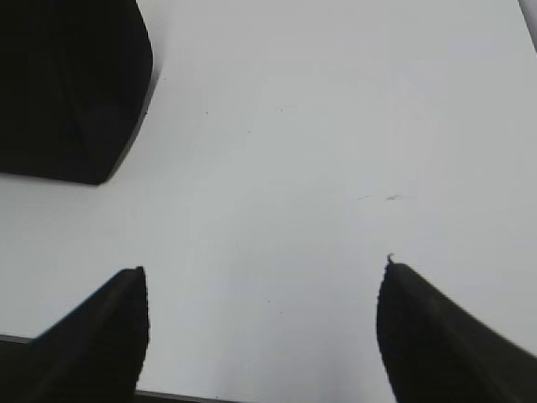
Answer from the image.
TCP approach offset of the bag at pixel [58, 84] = 21.5 cm
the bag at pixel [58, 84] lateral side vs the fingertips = left
